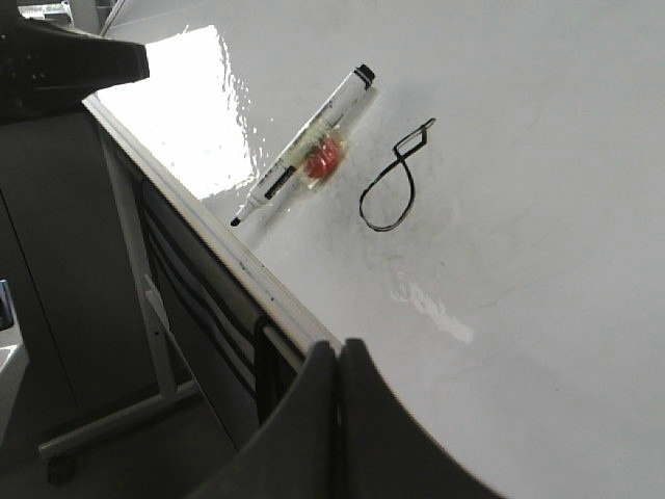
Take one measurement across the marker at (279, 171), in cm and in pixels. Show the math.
Actual size ≈ 14.9 cm
Opposite edges: (232, 226), (369, 69)
Size in the image = √((369 − 232)² + (226 − 69)²) = 208 px
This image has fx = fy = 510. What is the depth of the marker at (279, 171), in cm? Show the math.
Depth = focal length × actual size ÷ size in the image = 510 × 14.9 ÷ 208 = 36.5 cm
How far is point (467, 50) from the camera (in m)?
0.30
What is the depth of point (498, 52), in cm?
28.8
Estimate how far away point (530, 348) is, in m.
0.22
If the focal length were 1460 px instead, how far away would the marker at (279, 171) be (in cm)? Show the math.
Depth = focal length × actual size ÷ size in the image = 1460 × 14.9 ÷ 208 = 104.6 cm
